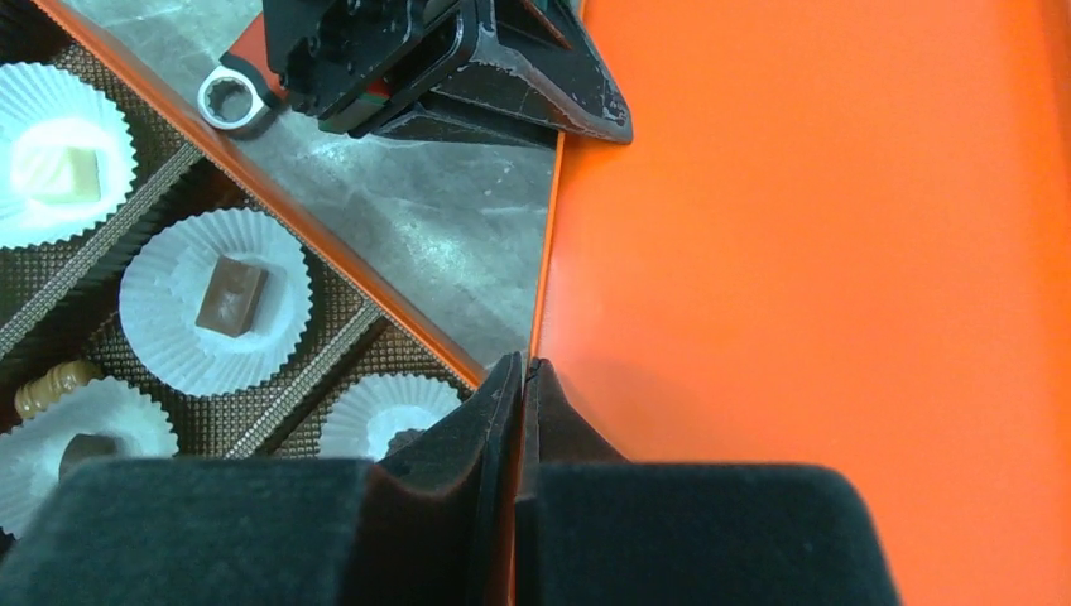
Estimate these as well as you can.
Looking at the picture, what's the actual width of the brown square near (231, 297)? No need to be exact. Around 24 mm across.
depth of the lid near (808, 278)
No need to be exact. Looks like 183 mm.
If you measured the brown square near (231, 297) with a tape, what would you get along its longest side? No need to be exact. It's about 35 mm long.
